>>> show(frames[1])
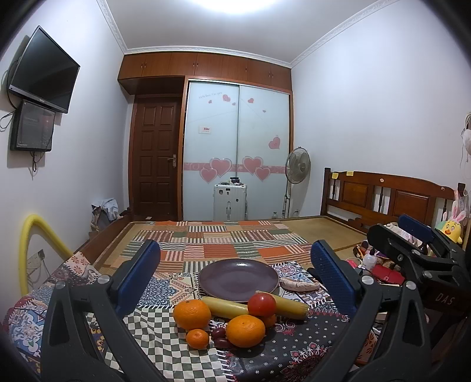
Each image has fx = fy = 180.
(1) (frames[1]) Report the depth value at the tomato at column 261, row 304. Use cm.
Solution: 25 centimetres.
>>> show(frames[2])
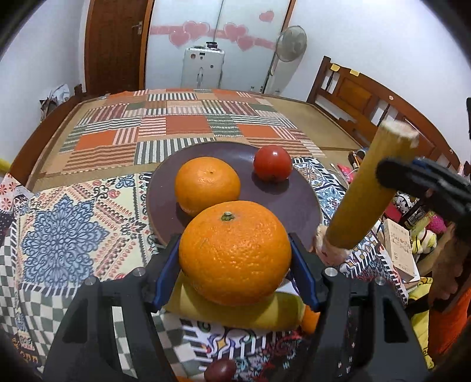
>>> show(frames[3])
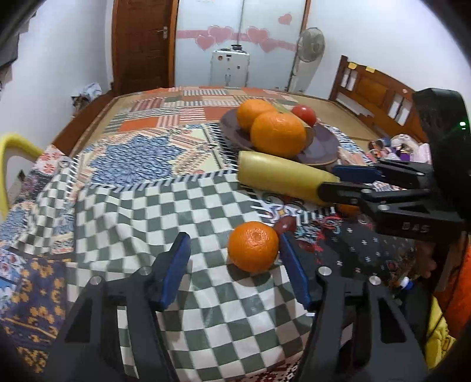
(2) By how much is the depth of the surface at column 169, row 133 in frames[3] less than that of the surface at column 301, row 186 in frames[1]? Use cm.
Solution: 198 centimetres.
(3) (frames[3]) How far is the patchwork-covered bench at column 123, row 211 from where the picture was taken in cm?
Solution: 15 centimetres.
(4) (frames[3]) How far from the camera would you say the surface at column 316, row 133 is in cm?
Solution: 29 centimetres.
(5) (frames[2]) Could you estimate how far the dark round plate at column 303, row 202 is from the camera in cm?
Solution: 21 centimetres.
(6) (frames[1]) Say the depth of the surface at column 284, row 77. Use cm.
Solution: 232 centimetres.
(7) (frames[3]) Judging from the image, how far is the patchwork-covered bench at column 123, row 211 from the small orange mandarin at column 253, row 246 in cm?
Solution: 12 centimetres.
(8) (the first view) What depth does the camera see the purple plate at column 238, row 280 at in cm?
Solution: 42 centimetres.
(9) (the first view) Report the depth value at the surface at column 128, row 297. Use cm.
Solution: 6 centimetres.
